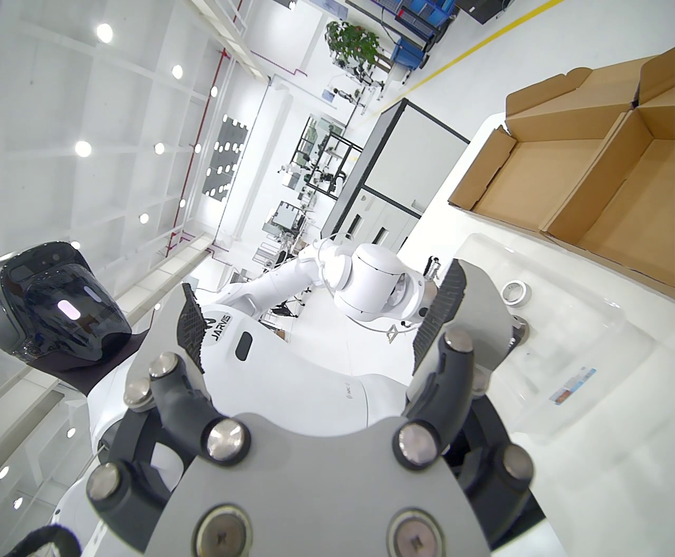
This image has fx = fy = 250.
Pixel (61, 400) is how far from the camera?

3.48 meters

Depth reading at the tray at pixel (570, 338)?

0.34 meters

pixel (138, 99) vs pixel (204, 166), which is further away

pixel (204, 166)

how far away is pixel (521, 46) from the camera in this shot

1.83 meters

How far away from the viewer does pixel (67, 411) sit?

3.44 meters

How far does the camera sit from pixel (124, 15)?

2.72 meters

